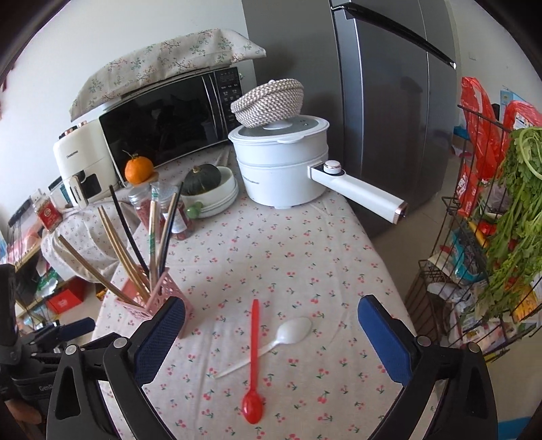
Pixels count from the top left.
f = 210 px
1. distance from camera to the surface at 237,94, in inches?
I'd estimate 20.7 inches.
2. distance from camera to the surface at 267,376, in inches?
I'd estimate 9.1 inches.
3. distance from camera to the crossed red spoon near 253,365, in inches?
I'd estimate 9.6 inches.
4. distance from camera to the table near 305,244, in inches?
I'd estimate 15.9 inches.
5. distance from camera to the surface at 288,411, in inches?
I'd estimate 7.5 inches.
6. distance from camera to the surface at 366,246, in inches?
I'd estimate 14.7 inches.
